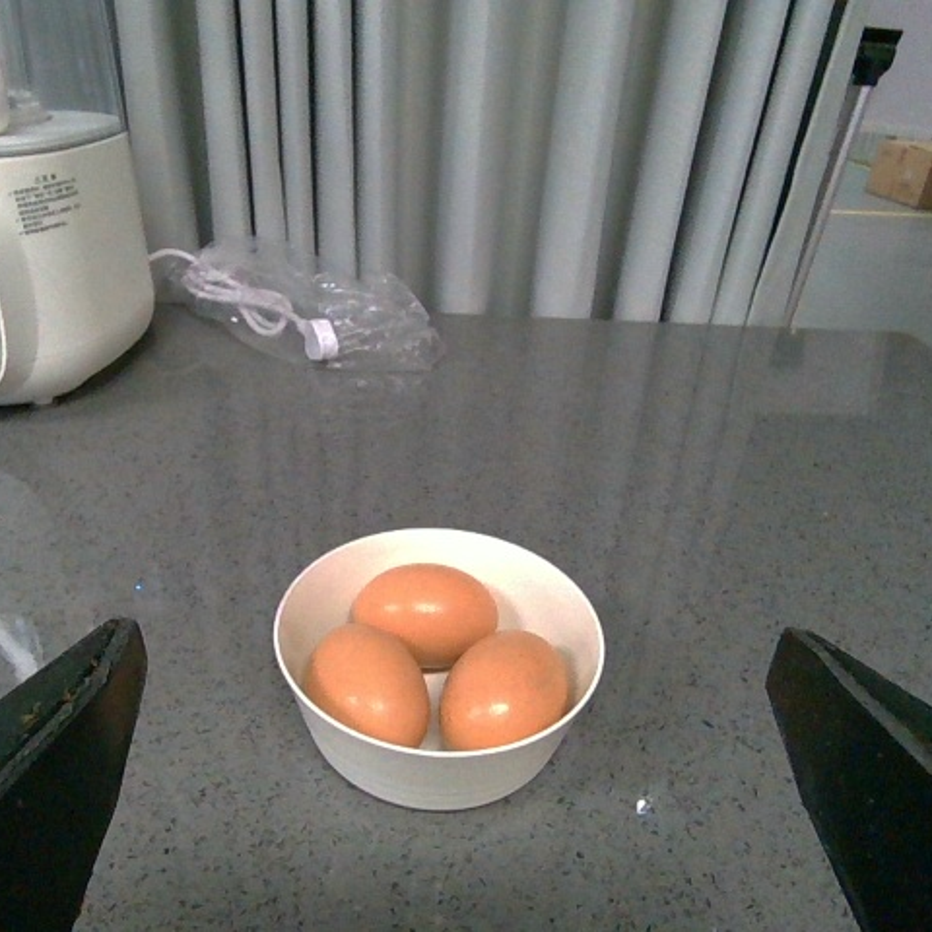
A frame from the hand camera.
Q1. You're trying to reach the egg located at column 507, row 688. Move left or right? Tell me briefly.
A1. Confirmed: right.

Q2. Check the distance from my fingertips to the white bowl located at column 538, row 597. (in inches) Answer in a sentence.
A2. I'd put it at 8.7 in.

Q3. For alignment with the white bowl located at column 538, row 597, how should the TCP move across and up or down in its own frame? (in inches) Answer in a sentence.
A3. The gripper should go 2.1 in to the right and 5.1 in down.

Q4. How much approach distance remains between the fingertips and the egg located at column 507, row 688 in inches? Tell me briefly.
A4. Close to 4.4 in.

